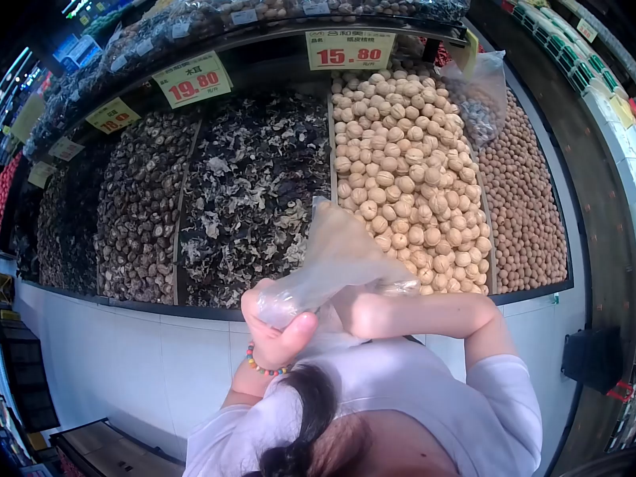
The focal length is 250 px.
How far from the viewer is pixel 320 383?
0.201 meters

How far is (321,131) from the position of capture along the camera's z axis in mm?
588

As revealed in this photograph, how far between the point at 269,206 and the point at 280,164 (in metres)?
0.106

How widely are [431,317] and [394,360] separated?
7.5 centimetres

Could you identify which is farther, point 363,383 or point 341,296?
point 341,296

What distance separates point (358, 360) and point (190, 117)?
81.4 centimetres

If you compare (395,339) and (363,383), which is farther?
(395,339)

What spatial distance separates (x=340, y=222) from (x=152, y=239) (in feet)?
1.721

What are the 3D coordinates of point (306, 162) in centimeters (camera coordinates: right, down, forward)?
(-2.8, -18.4, 56.9)

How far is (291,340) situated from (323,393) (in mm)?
86

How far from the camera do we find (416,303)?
27.9 centimetres

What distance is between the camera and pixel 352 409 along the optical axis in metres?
0.187

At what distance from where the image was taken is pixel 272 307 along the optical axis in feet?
0.512

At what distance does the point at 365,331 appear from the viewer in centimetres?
26.8

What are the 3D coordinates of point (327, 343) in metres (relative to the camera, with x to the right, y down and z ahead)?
(0.009, 0.100, 0.219)

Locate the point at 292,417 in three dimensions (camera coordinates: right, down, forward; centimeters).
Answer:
(-2.4, 16.6, 18.2)

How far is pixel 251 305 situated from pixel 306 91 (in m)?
0.767

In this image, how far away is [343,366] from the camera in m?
0.252

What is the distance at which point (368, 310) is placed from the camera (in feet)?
0.890

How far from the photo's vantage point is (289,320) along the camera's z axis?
0.151m
